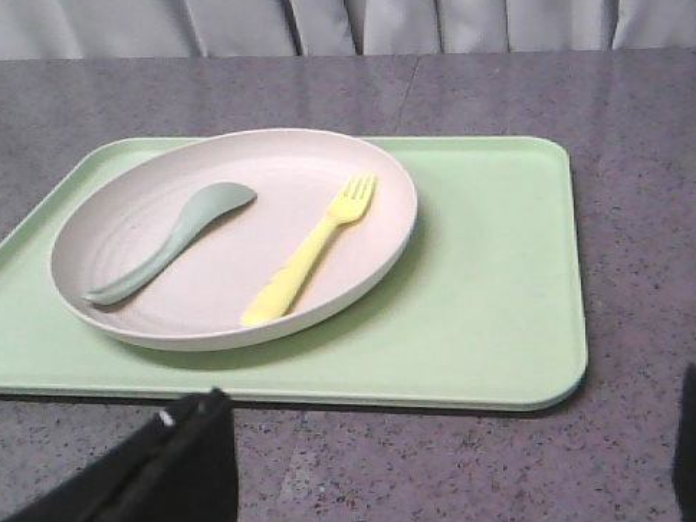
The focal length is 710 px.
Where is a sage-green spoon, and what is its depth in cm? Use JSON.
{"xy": [219, 197], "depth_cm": 48.3}
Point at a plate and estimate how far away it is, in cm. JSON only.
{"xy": [190, 308], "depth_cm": 41.6}
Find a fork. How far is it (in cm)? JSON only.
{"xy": [273, 301], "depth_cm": 41.1}
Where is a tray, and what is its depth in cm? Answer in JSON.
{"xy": [475, 319], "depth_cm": 39.8}
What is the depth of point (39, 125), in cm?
63.8
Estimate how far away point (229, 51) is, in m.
0.753
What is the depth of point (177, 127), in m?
0.622
